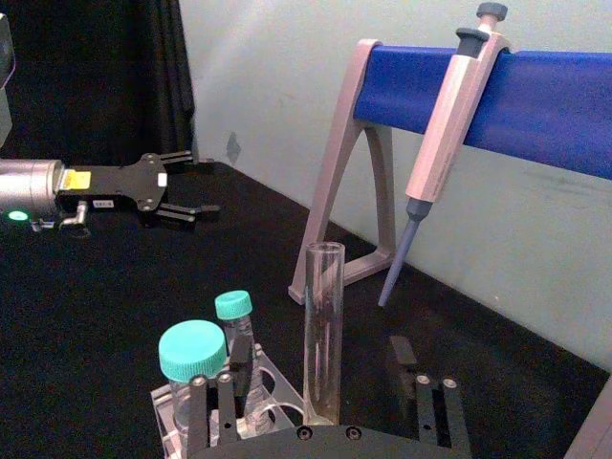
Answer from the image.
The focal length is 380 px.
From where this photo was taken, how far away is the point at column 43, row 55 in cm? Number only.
78.1
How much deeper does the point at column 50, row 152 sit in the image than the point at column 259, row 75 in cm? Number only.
15.2
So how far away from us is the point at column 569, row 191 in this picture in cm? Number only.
34.2
